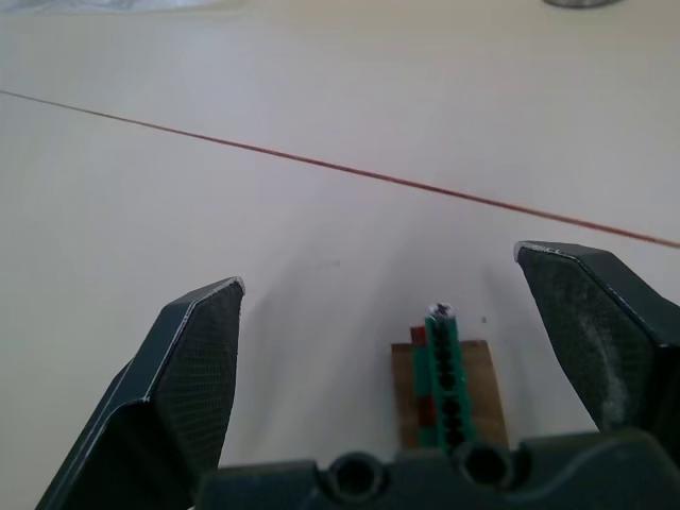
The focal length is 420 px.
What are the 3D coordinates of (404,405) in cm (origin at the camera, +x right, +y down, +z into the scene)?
(1.7, 4.0, 10.9)

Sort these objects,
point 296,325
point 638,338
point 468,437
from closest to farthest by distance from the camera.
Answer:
point 638,338
point 468,437
point 296,325

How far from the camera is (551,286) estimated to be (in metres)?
0.09

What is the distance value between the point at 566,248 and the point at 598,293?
0.068ft

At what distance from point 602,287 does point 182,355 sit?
0.07m

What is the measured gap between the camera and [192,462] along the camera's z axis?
6.6 centimetres

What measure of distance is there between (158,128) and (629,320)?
228mm

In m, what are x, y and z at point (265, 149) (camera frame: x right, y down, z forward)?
(-0.036, -0.049, 0.194)

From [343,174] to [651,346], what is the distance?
5.24 inches

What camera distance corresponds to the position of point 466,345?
10.9 centimetres

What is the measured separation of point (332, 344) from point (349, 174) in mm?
79

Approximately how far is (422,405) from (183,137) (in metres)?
0.18

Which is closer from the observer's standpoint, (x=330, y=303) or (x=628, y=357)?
(x=628, y=357)

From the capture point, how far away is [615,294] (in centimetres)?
6.6

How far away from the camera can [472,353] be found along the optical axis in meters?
0.11

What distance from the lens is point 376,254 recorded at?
14.5 cm

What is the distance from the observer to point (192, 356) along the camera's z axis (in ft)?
0.23

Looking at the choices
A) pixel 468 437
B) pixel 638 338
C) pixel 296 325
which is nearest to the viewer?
pixel 638 338

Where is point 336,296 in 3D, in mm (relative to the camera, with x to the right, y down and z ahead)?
(-2, 14, 135)

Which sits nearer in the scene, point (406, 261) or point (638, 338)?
point (638, 338)

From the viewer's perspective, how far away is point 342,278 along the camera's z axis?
0.14m

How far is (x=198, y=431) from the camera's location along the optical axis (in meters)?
0.07
